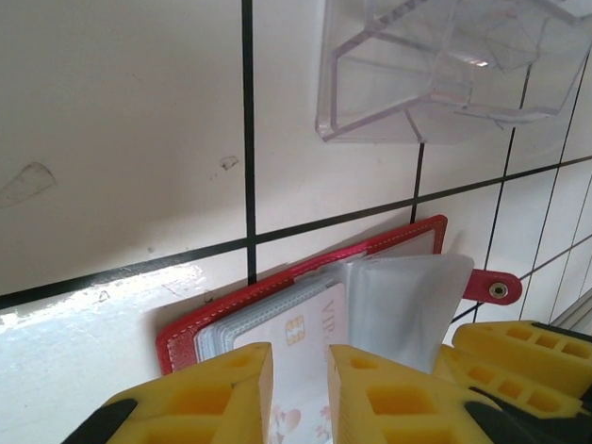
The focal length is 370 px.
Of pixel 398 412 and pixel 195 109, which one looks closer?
pixel 398 412

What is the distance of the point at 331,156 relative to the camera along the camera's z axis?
15.2cm

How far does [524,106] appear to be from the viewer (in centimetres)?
24.3

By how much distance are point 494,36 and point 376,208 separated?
0.384 feet

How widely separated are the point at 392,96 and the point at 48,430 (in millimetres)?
174

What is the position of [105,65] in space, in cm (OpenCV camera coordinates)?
(-4.9, -4.0, 9.6)

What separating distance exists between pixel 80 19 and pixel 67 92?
0.058ft

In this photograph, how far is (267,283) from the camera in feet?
0.481

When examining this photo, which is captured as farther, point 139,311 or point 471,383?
point 471,383

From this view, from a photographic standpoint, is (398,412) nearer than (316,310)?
Yes

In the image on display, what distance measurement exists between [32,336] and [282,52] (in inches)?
4.52

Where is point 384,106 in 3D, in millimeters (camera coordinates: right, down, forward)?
(38, -50, 161)

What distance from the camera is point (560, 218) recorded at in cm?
35.3

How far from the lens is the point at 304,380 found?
0.533ft

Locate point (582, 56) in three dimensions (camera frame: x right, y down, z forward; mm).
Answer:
(213, -123, 277)

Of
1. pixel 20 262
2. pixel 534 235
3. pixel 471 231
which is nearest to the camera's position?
pixel 20 262

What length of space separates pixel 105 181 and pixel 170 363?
0.065 m

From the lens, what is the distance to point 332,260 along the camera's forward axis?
16.6cm

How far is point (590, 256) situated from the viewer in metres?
0.466

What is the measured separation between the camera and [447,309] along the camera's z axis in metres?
0.195

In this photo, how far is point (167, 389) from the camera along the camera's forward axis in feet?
0.219

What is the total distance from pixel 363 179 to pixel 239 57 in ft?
0.252

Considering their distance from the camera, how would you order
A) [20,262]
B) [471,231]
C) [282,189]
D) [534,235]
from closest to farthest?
[20,262] < [282,189] < [471,231] < [534,235]
